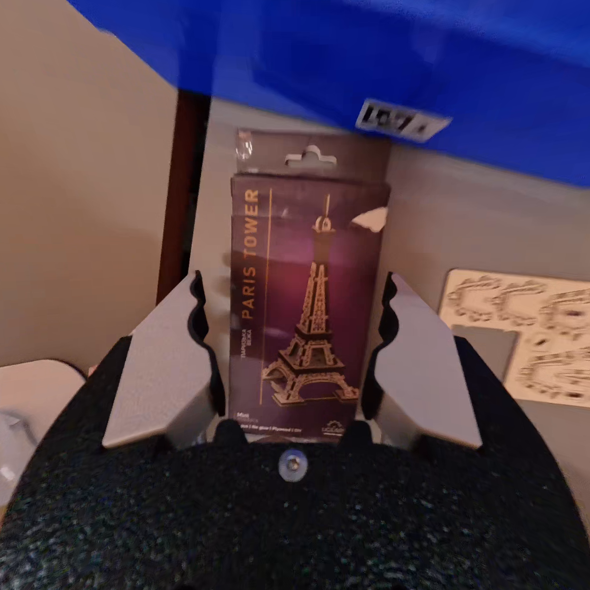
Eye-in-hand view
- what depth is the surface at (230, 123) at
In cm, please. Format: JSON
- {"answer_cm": 15.5}
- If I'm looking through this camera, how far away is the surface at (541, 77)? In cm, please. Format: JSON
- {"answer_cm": 6.9}
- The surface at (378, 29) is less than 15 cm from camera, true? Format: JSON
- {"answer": true}
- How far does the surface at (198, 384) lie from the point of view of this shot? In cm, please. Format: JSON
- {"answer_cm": 7.0}
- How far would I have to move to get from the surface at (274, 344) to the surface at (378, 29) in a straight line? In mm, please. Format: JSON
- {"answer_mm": 150}
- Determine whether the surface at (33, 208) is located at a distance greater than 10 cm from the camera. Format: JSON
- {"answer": true}
